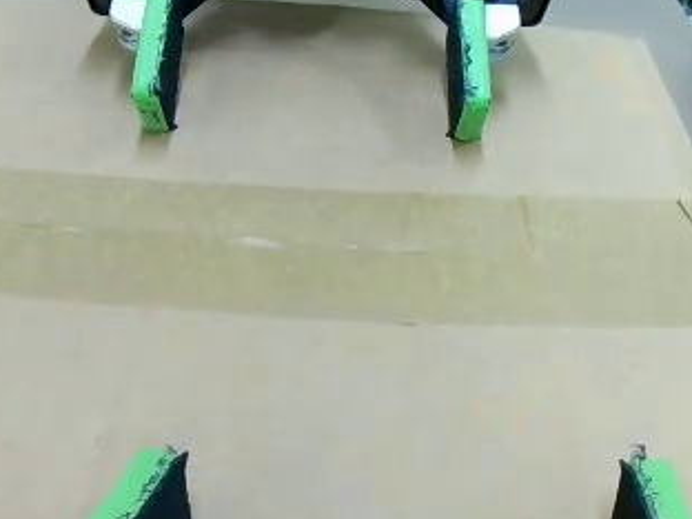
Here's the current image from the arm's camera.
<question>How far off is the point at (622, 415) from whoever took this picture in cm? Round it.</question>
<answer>16</answer>
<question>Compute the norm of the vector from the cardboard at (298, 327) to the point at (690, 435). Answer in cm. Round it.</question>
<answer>9</answer>
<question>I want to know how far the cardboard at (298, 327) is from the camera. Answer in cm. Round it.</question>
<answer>18</answer>
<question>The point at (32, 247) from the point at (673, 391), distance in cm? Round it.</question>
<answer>16</answer>
